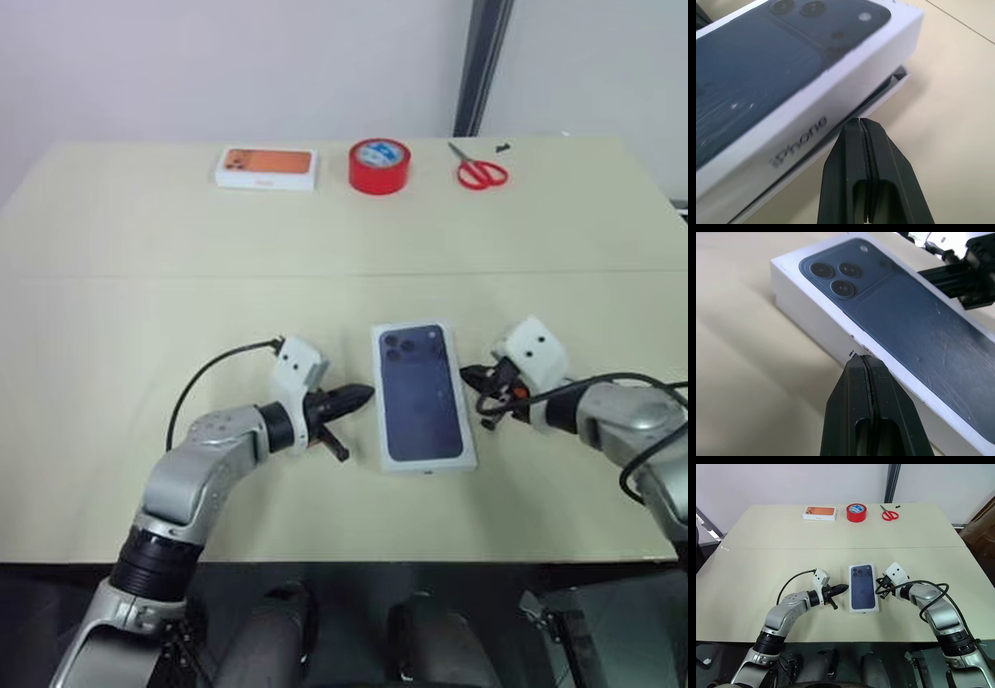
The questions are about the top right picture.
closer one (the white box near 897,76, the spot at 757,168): the spot at 757,168
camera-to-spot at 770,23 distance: 9.9 cm
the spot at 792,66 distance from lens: 7.9 cm
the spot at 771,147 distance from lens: 6.7 cm
